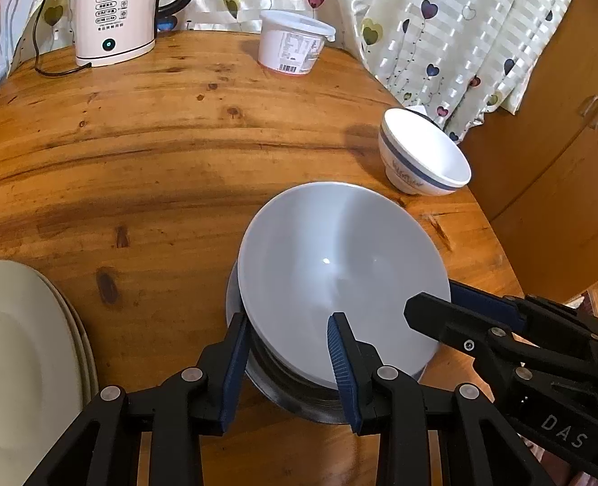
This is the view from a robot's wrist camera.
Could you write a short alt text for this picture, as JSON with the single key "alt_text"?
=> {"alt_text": "A robot gripper reaching toward a bowl on a wooden table, with other dishes and a patterned curtain nearby."}
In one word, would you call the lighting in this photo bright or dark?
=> Bright
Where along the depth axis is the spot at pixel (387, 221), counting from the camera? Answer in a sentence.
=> The camera sees the spot at pixel (387, 221) at a depth of 16.2 cm.
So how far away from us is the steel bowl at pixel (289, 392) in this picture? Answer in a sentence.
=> The distance from the camera to the steel bowl at pixel (289, 392) is 11.3 cm.
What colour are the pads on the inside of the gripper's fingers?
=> The pads on the inside of the fingers are dark blue.
